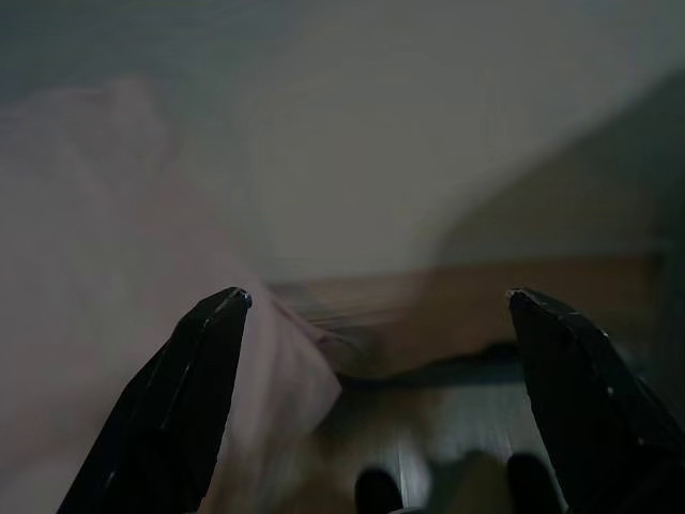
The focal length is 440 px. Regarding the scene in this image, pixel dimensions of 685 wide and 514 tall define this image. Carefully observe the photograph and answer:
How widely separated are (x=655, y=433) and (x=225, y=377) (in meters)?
0.074

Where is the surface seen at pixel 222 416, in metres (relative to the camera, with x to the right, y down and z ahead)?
(-0.024, 0.032, 0.086)

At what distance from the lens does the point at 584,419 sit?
0.076 m

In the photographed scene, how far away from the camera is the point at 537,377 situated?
0.093 meters

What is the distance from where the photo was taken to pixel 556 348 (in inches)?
3.40

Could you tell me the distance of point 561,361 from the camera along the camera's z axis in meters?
0.084

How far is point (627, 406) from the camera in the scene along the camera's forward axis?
0.068m

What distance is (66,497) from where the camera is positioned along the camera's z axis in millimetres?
61

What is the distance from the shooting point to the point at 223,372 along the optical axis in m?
0.087

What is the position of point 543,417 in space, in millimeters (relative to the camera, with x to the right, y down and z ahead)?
(40, 33, 89)

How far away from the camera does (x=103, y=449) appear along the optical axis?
6.6 cm

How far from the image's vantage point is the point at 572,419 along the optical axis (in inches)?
3.11

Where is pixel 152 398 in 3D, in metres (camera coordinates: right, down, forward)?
(-0.032, 0.024, 0.072)
